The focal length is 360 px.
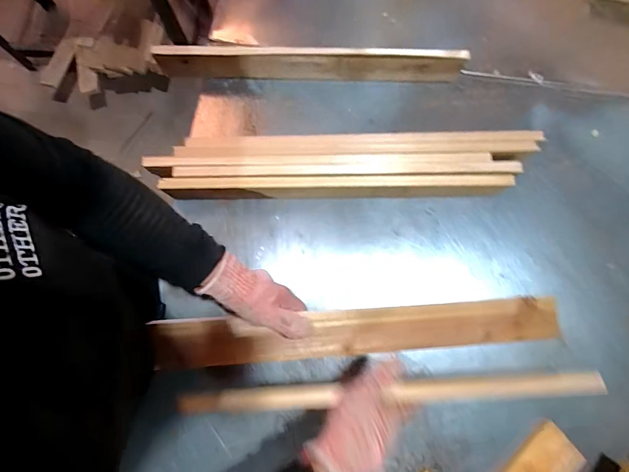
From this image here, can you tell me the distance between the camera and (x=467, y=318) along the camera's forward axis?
47.3 cm

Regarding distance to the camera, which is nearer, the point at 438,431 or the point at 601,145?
the point at 438,431

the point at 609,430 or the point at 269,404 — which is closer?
the point at 269,404

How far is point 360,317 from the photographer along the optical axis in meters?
0.463

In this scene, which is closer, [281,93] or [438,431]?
[438,431]

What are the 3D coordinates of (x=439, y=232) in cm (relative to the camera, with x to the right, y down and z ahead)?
(18.8, -0.6, 53.6)

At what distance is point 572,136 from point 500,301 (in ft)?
0.978

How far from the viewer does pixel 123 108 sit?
4.643ft

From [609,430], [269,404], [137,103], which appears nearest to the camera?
[269,404]

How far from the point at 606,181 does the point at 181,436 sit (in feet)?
2.367

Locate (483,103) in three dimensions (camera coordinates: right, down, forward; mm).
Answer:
(271, -213, 570)

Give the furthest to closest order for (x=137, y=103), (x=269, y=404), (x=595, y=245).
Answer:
1. (x=137, y=103)
2. (x=595, y=245)
3. (x=269, y=404)

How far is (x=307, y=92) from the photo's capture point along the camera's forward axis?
587 millimetres

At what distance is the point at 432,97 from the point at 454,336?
1.214 ft

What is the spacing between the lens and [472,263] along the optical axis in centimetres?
52.9

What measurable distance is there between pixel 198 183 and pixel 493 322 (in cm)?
44.8

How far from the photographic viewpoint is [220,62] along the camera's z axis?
0.562m

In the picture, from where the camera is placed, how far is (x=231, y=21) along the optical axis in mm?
644

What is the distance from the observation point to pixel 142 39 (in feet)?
4.022

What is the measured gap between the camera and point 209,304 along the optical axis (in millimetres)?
525

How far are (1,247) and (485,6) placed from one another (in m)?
0.785

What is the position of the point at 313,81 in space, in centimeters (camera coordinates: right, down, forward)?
(-0.1, -25.5, 58.7)

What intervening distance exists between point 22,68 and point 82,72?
0.401 m
